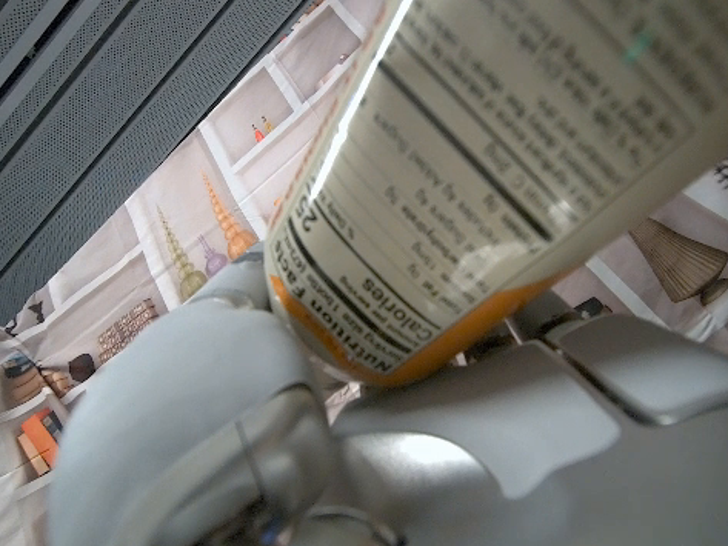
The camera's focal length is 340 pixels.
I'm trying to figure out if the spot at 128,334 or the bottle at 534,168 is closer to the camera. Which? (Use "can't see it" if it's out of view.)

bottle at 534,168

